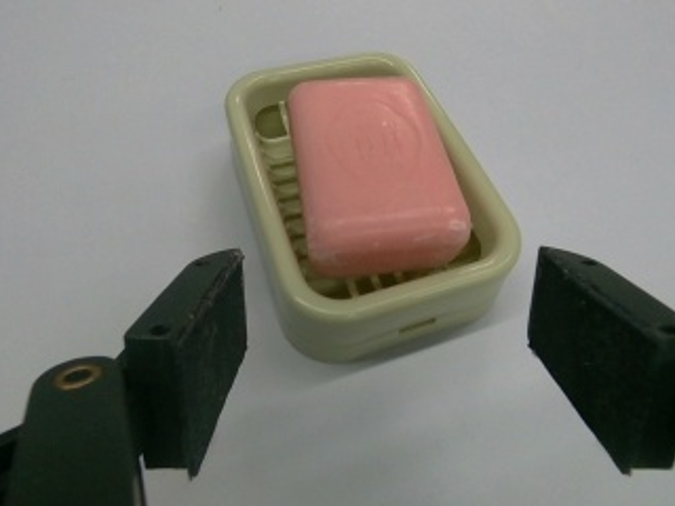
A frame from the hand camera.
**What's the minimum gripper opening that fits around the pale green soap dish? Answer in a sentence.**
I'd estimate 3.4 inches.

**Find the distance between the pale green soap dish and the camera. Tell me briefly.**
Depth: 5.4 inches.

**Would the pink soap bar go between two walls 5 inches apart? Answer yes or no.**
yes

